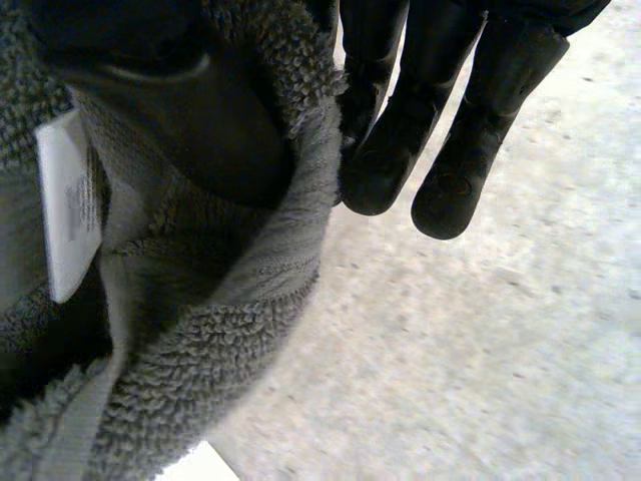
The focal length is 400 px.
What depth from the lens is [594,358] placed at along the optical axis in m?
0.593

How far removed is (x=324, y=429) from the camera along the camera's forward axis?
0.678m

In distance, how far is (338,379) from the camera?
69.4 centimetres

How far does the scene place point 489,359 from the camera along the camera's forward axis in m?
0.634

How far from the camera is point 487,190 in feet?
2.307

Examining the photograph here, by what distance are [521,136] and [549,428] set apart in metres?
0.486

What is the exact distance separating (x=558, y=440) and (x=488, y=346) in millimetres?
159

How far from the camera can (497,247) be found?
2.214 ft

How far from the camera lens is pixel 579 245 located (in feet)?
2.092

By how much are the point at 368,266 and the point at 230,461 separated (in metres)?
0.432

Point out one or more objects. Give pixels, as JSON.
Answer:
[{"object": "white label", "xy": [69, 205]}, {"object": "towel", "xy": [201, 342]}]

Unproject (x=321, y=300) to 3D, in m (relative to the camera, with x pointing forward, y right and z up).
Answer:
(0.739, 0.007, -0.117)

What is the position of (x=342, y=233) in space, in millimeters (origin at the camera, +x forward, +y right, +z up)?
(761, 48, 6)

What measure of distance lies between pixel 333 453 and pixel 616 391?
0.445m

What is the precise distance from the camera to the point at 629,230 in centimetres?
62.2
